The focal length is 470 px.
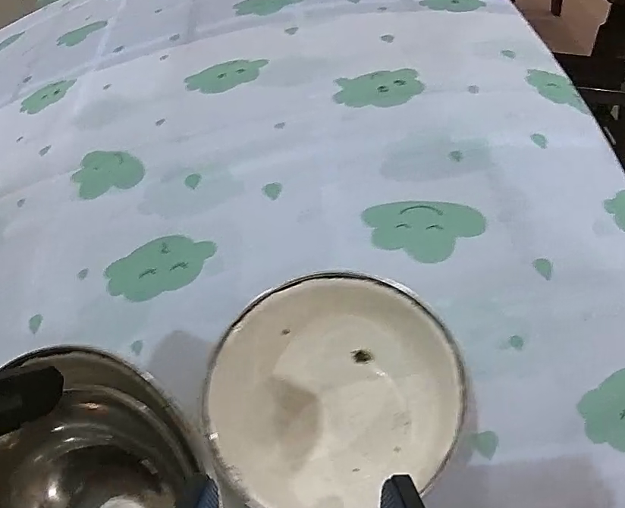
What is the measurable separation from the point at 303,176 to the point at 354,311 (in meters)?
0.111

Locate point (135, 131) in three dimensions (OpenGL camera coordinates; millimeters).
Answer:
(-137, 103, -347)

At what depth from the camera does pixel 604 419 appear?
193 millimetres

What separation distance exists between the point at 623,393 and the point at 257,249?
0.719ft

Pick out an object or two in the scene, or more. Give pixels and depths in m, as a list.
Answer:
- white enamel bowl (336,406): 0.216 m
- shiny steel bowl (80,474): 0.181 m

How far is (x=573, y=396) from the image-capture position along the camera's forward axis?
0.662ft

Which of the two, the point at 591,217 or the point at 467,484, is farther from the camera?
the point at 591,217

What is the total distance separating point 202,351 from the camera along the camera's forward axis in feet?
0.787

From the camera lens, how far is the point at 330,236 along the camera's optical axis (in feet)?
0.879

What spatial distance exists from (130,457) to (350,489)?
102 millimetres

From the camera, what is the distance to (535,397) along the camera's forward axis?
8.05 inches

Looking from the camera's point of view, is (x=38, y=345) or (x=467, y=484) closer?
(x=467, y=484)

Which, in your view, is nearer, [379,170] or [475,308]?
[475,308]

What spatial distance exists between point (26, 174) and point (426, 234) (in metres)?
0.327

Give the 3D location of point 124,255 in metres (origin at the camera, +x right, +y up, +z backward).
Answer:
(-0.120, 0.003, -0.284)

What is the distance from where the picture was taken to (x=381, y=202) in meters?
0.276

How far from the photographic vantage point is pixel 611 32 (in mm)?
974

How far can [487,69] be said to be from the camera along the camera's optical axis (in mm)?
335
